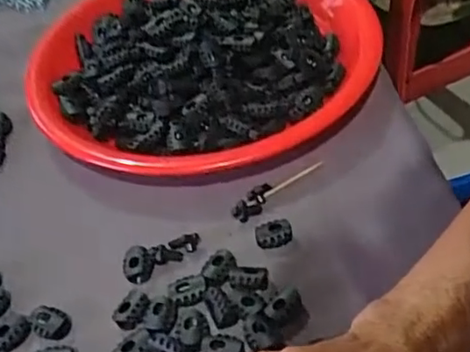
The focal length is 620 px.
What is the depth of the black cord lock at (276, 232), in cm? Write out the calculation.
Endpoints: (254, 234), (292, 234)
Physical size ≈ 2.3 cm
Size in the image = 292 − 254 = 38 px
Distance from the camera = focal length × physical size / size in the image = 620 × 2.3 / 38 = 37.5 cm
